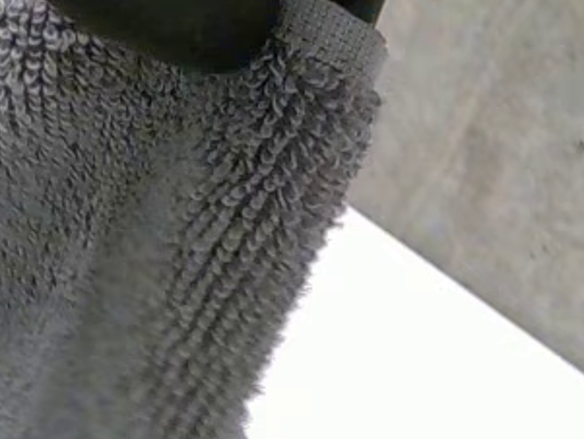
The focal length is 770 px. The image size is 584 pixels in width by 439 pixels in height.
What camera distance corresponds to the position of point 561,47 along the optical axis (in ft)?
1.957

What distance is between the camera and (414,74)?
0.670 metres

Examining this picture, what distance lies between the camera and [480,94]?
638mm

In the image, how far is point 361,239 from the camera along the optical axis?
65.5cm

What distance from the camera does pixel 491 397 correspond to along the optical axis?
1.700ft

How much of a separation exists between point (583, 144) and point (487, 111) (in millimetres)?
82

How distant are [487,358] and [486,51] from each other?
25.1 cm

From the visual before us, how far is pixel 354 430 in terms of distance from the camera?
426mm

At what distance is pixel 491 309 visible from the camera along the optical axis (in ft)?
2.111

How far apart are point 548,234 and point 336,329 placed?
0.708 feet

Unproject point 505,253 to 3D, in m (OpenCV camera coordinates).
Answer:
(0.177, 0.027, 0.638)

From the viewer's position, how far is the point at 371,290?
58.2 centimetres

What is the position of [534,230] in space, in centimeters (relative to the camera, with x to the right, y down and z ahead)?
(19.7, 0.8, 62.3)

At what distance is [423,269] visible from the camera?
656mm

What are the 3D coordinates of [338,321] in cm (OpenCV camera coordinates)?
(3.1, 6.7, 52.0)
